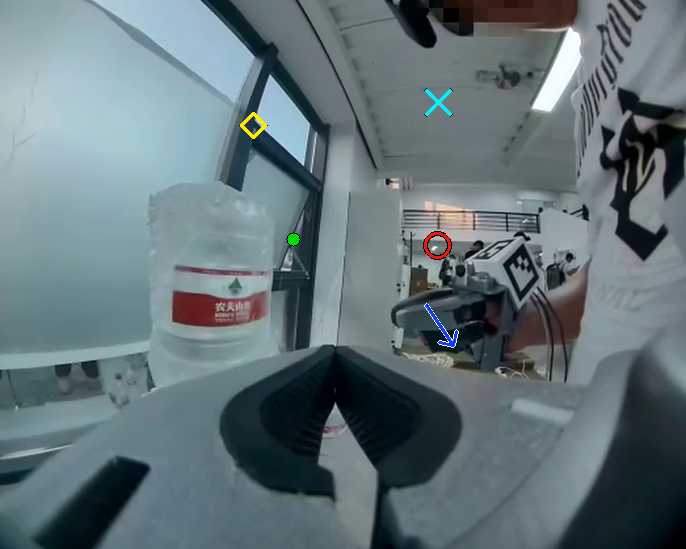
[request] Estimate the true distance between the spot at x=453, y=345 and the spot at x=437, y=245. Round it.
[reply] 7.0 meters
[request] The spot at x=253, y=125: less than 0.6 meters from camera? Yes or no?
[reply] No
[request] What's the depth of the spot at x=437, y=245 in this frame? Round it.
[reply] 6.5 meters
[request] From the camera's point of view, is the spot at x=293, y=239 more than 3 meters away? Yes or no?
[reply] No
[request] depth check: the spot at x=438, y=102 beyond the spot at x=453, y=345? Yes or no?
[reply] Yes
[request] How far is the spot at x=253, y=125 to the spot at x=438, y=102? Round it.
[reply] 1.8 meters
